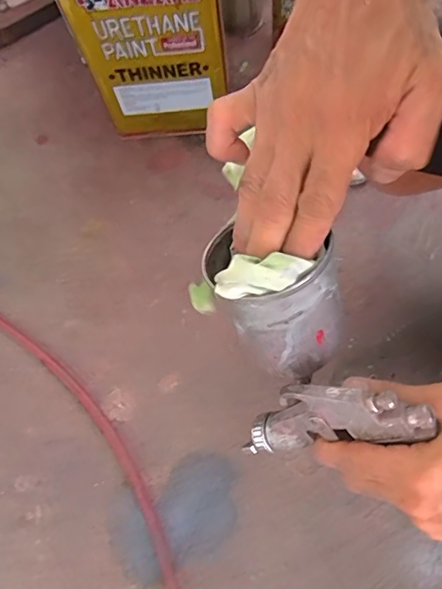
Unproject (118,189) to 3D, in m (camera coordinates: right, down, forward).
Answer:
(-0.138, -0.138, 0.681)

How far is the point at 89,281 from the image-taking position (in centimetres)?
63.7

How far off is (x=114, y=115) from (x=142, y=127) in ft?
0.128

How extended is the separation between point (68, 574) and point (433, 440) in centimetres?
44.1

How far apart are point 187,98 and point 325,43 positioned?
1.371 ft

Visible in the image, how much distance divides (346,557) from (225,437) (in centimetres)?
18.4

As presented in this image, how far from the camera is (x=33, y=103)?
0.769m

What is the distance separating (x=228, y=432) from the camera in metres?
0.537

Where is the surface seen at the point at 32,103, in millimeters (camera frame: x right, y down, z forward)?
(-281, -281, 768)

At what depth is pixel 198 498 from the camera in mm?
514

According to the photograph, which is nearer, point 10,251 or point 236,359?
point 236,359

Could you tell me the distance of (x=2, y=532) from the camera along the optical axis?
53.2 cm

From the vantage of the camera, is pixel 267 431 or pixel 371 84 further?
pixel 267 431

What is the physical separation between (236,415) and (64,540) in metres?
0.237

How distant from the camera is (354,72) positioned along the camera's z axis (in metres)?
0.243

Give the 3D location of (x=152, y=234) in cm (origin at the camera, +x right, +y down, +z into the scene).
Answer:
(-8.7, -7.3, 64.7)

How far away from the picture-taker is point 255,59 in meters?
0.745

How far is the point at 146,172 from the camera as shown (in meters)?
0.691

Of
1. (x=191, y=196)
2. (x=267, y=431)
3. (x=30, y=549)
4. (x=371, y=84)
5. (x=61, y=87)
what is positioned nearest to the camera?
(x=371, y=84)

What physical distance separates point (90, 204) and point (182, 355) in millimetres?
254

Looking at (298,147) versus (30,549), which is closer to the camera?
(298,147)

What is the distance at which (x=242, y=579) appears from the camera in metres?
0.477

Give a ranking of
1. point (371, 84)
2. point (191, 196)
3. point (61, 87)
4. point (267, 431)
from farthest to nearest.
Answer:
point (61, 87) > point (191, 196) > point (267, 431) > point (371, 84)
